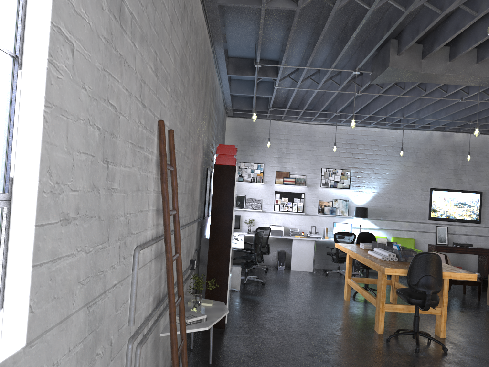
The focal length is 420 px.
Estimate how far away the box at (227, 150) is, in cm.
543.8
